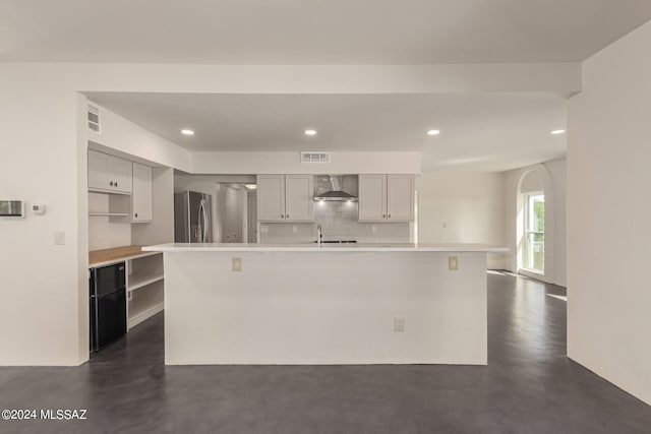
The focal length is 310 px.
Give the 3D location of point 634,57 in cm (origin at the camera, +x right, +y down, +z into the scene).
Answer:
(229, -118, 232)

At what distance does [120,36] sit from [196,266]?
191cm

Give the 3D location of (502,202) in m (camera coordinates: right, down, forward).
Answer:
(4.46, -0.36, 7.86)

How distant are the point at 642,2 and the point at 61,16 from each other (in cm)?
378

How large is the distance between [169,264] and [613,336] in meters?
3.77

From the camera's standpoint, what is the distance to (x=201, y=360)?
2.84m

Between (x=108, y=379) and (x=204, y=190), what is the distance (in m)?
3.71

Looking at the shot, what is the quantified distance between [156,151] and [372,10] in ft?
11.0

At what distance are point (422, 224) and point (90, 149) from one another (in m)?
6.78

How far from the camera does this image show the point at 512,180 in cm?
753

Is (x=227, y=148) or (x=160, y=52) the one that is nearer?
(x=160, y=52)

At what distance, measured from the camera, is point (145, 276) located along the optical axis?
14.2 feet

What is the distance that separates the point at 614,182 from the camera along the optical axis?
248 cm

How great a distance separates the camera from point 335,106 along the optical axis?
3121mm

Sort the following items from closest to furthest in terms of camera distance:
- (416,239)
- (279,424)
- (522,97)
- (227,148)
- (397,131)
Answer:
(279,424) < (522,97) < (397,131) < (227,148) < (416,239)

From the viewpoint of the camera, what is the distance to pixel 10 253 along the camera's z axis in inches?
108

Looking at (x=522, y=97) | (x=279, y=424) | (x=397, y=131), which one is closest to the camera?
(x=279, y=424)

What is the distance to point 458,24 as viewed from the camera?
220cm

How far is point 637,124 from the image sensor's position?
2301mm

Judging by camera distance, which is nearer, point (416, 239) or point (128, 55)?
point (128, 55)

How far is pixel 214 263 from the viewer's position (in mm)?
2869

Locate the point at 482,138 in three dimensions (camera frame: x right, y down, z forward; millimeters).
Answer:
(2253, -1123, 4488)

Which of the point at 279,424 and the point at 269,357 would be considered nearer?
the point at 279,424
